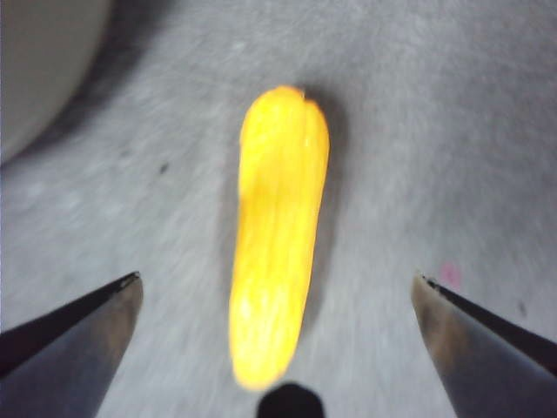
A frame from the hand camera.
Can you estimate how wide the corn at [275, 231] actually is (centimeters)? Number only.
3.6

How much length does the corn at [275, 231] have (centimeters)? Number only.
13.7

Let me know the depth of the corn at [275, 231]. [centimeters] Number only.
17.2

